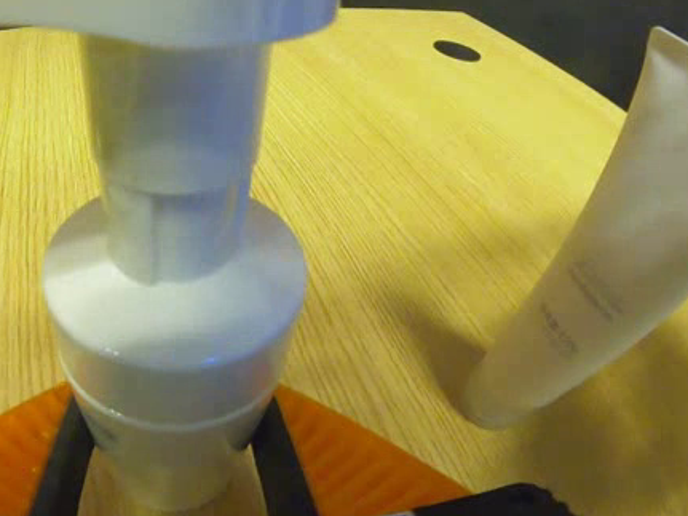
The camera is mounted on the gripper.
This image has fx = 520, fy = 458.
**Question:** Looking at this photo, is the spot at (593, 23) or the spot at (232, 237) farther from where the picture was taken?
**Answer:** spot at (593, 23)

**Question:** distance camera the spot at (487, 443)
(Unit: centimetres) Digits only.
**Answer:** 21.1

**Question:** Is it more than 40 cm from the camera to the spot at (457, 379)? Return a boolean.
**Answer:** false

